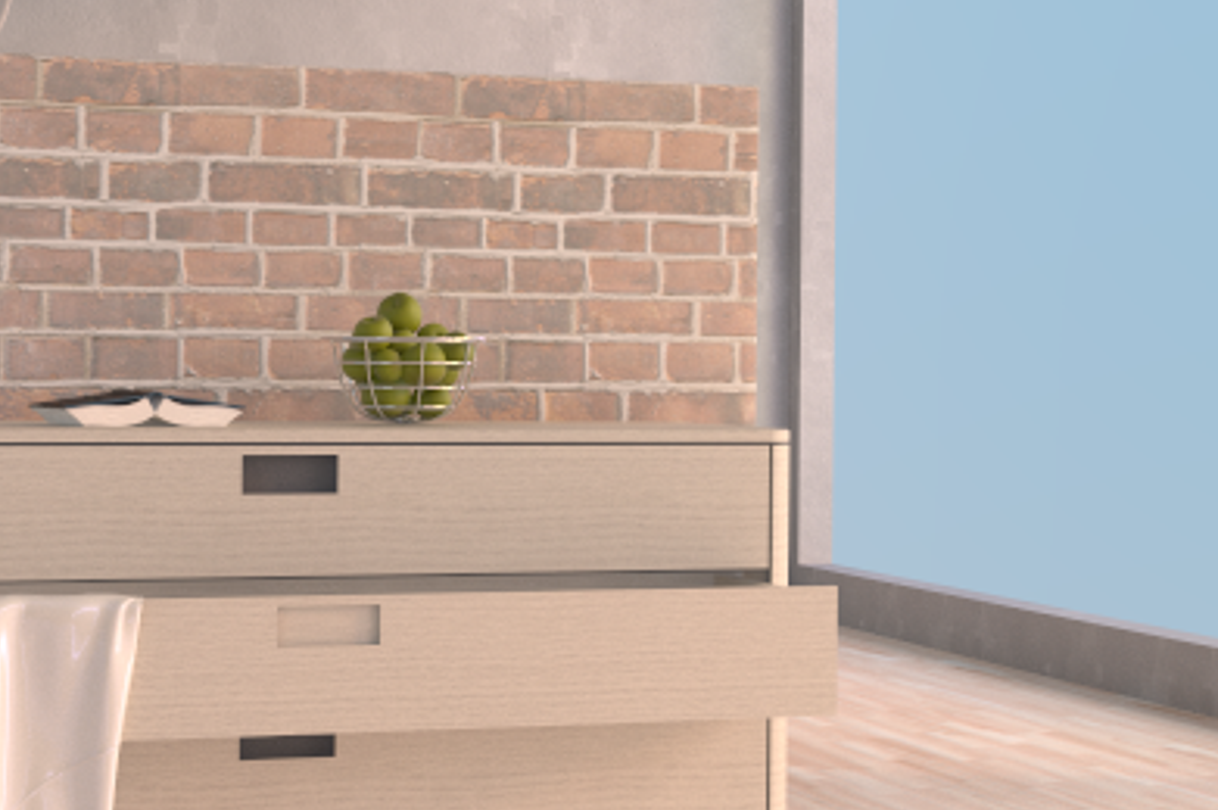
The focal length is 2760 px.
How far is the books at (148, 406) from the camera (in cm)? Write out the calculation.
Endpoints: (34, 409), (238, 409)
True size ≈ 23.1 cm
Size in pixels = 238 - 34 = 204 px
Depth = focal length × true size / size in pixels = 2760 × 23.1 / 204 = 312.5 cm
